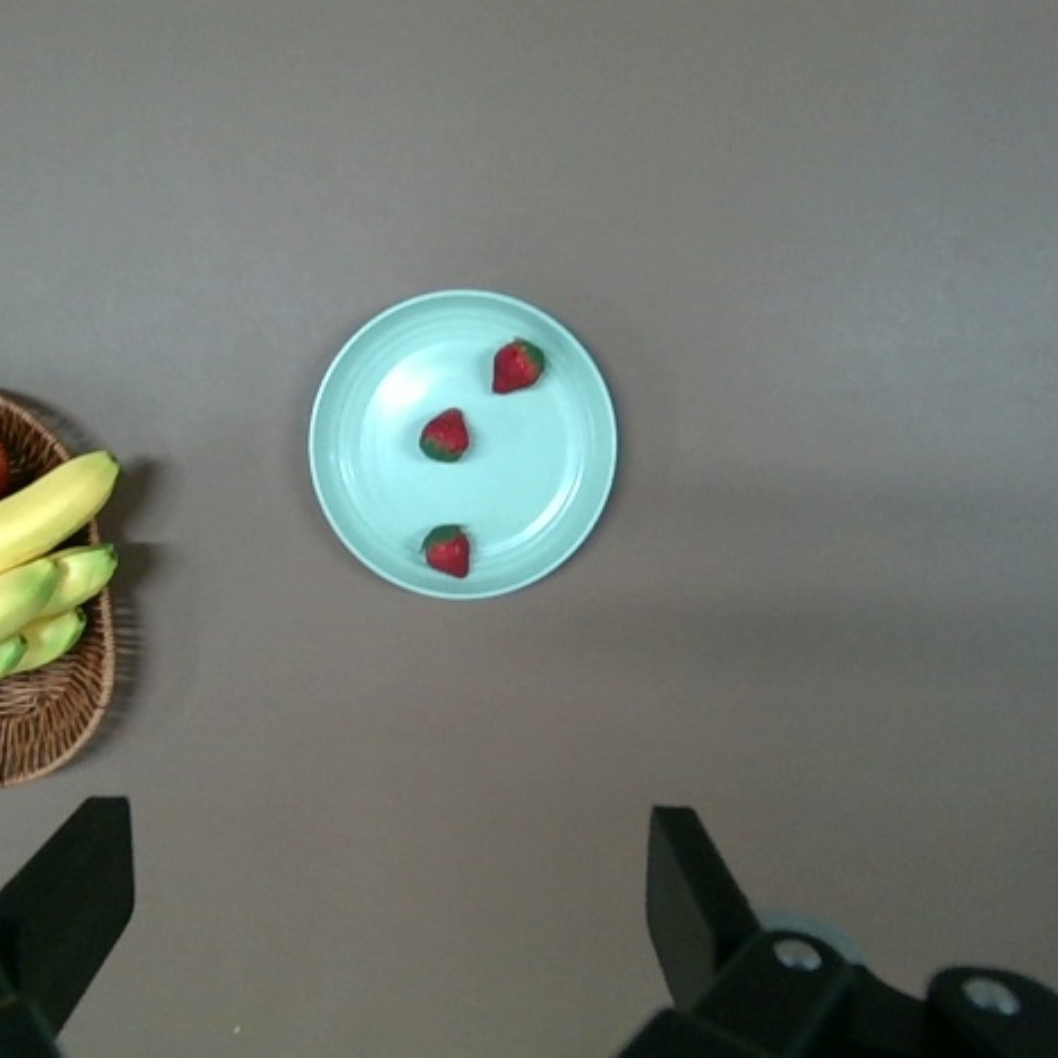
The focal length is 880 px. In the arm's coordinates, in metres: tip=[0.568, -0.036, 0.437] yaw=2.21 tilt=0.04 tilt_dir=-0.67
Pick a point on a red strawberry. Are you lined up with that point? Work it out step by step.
Red strawberry: at (447, 547)
Spot straight below the gripper: (457, 557)
Offset right in the picture ≈ -0.006 m
Offset up in the picture ≈ 0.007 m
Picture right, in the arm's axes = (cos(yaw), sin(yaw)) = (cos(2.21), sin(2.21)) = (-0.597, 0.803)
Picture up, in the arm's axes = (-sin(yaw), cos(yaw)) = (-0.803, -0.597)
Move = offset right × picture right + offset up × picture up = -0.006 × (-0.597, 0.803) + 0.007 × (-0.803, -0.597) = (-0.002, -0.009) m
Goal = tip + move = (0.568, -0.036) + (-0.002, -0.009) = (0.566, -0.045) m
Length of the move = √((-0.002)² + (-0.009)²) = 0.009 m
Lined up (within 0.02 m)? 0.009 < 0.02, so yes
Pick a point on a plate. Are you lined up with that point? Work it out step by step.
Plate: at (526, 490)
Spot straight below the gripper: (457, 557)
Offset right in the picture ≈ 0.046 m
Offset up in the picture ≈ 0.042 m
Picture right, in the arm's axes = (cos(yaw), sin(yaw)) = (cos(2.21), sin(2.21)) = (-0.597, 0.803)
Picture up, in the arm's axes = (-sin(yaw), cos(yaw)) = (-0.803, -0.597)
Move = offset right × picture right + offset up × picture up = 0.046 × (-0.597, 0.803) + 0.042 × (-0.803, -0.597) = (-0.061, 0.012) m
Goal = tip + move = (0.568, -0.036) + (-0.061, 0.012) = (0.507, -0.024) m
Length of the move = √((-0.061)² + 0.012²) = 0.062 m
Lined up (within 0.02 m)? 0.062 ≥ 0.02, so no
